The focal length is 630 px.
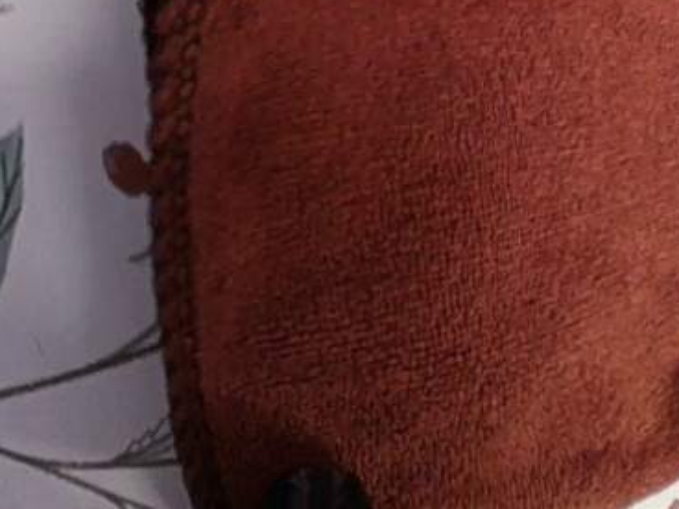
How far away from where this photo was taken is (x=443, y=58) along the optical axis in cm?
9.6

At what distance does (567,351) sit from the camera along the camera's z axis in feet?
0.387

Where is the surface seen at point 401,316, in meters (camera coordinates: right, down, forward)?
(0.010, 0.010, 0.100)

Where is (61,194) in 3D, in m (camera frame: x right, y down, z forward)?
(-0.038, -0.008, 0.080)

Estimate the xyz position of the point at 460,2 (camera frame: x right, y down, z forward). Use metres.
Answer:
(0.020, -0.040, 0.095)

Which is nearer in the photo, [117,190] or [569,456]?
[117,190]

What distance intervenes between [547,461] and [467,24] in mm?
85

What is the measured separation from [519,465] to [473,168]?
58mm

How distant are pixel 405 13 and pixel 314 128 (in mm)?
23

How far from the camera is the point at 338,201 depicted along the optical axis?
0.093 meters

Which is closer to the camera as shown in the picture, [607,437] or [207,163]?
[207,163]

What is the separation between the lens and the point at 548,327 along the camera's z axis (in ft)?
0.375

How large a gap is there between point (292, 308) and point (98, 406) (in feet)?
0.107

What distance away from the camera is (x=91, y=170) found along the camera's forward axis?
8.1cm

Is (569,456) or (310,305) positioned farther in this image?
(569,456)

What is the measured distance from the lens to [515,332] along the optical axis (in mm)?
111

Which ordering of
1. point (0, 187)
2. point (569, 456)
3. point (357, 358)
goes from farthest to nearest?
point (569, 456), point (357, 358), point (0, 187)

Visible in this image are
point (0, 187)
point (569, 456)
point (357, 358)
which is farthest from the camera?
point (569, 456)

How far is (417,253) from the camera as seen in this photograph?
0.099m

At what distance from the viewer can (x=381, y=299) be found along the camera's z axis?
0.321 feet

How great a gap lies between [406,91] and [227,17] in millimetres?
30

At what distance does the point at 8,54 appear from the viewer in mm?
74

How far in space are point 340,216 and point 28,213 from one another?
4.5cm
